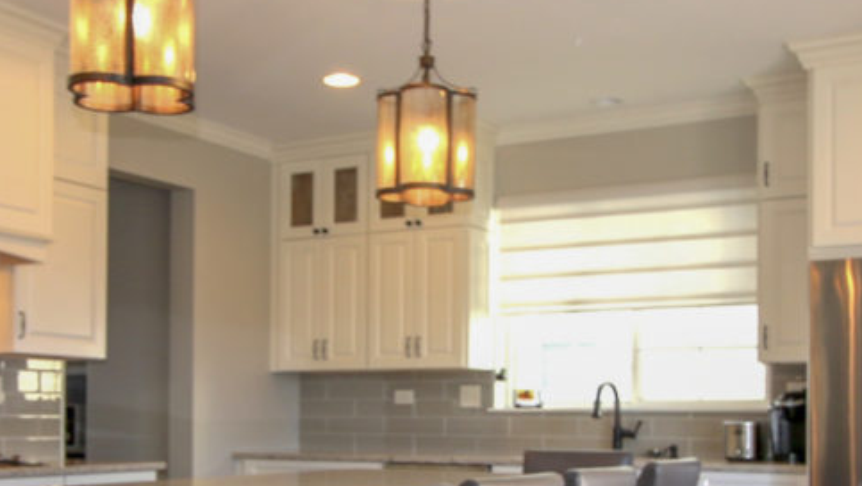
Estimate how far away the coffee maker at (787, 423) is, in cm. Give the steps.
Edge pixels: (790, 384), (788, 463)
Actual size ≈ 33.2 cm
Apparent size = √((790 − 788)² + (463 − 384)²) = 79 px
Focal length ≈ 1230 px
Depth = focal length × actual size ÷ apparent size = 1230 × 33.2 ÷ 79 = 516.9 cm
